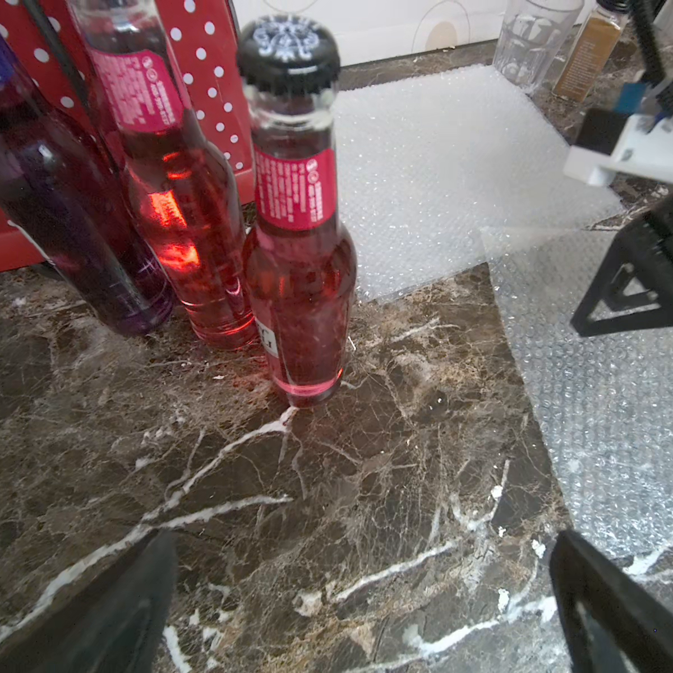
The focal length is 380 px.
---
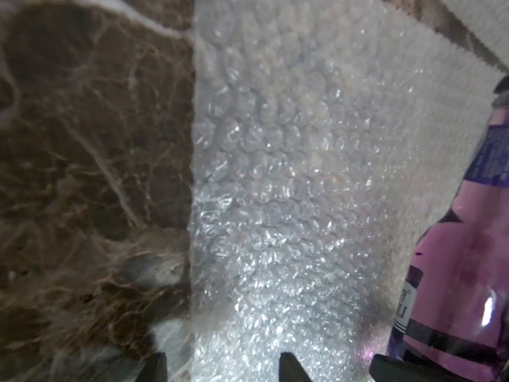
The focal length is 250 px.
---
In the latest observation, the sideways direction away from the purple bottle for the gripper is left.
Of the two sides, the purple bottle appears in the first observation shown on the left.
